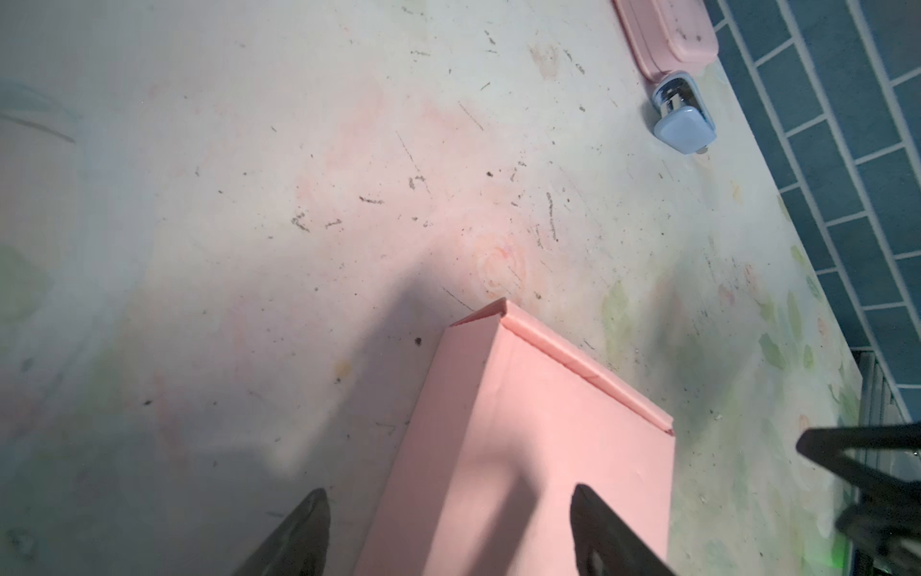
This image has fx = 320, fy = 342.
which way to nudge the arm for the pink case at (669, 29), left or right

right

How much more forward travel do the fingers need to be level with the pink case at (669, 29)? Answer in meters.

0.253 m

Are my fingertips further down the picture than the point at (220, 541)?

no

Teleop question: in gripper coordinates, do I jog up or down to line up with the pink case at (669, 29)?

up

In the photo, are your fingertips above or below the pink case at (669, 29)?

below

